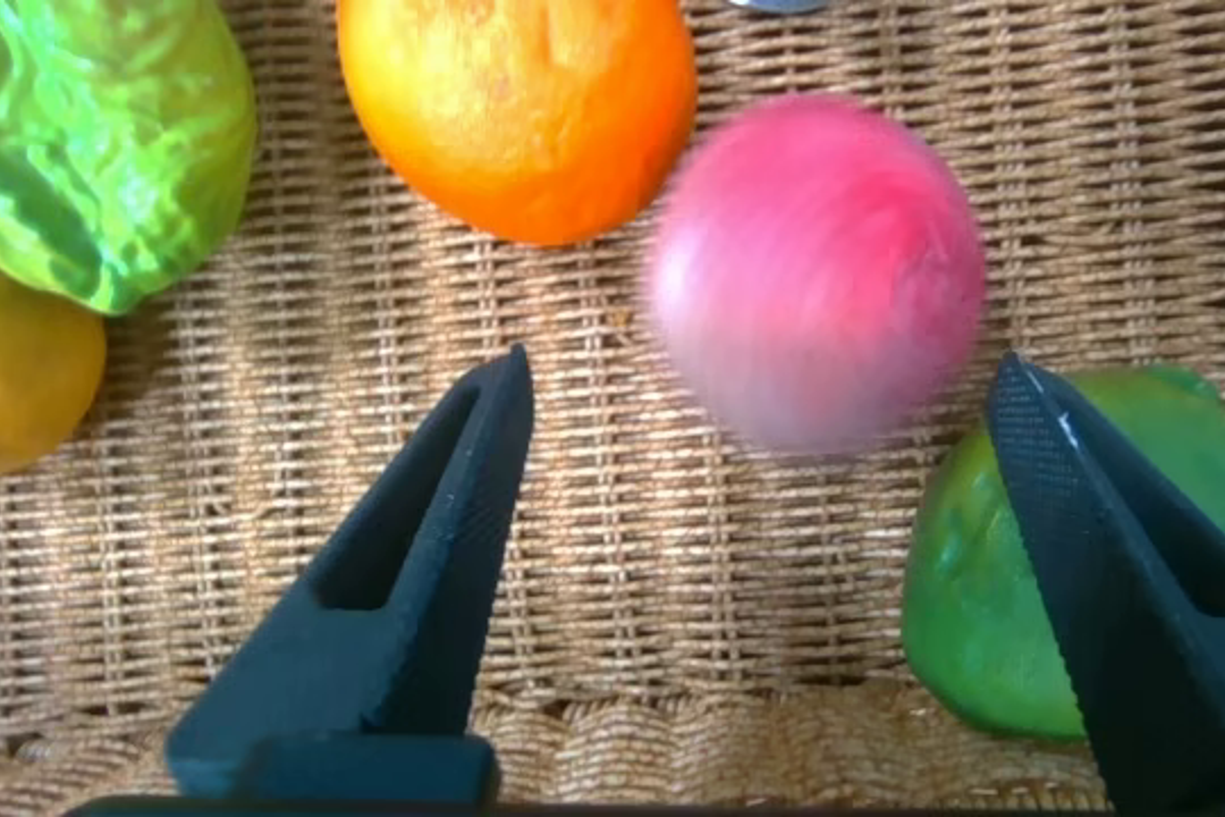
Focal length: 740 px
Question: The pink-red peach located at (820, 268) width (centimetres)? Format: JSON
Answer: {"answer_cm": 6.8}

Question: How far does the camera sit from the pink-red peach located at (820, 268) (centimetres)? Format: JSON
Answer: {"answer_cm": 13.5}

